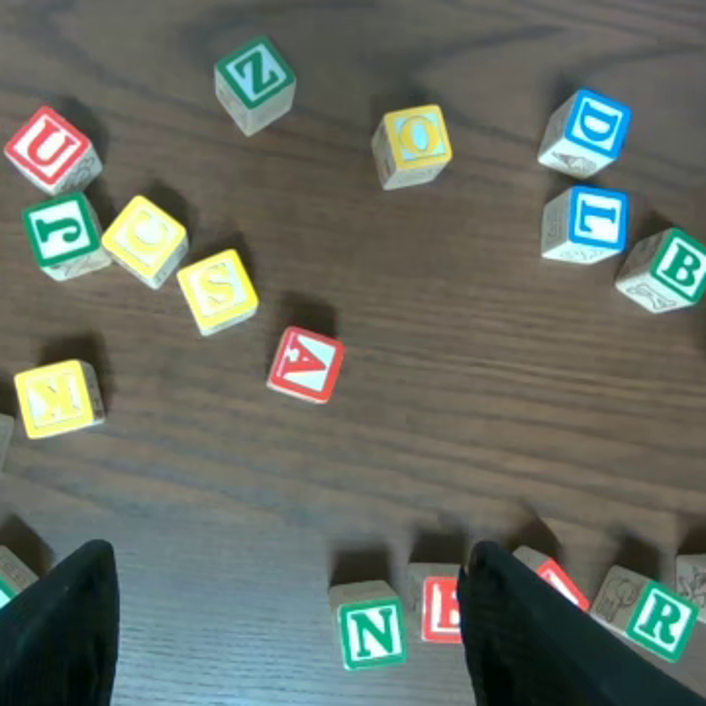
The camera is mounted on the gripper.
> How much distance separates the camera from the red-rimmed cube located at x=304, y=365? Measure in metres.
Depth: 0.298 metres.
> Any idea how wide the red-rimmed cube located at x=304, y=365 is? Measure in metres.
I'd say 0.030 metres.
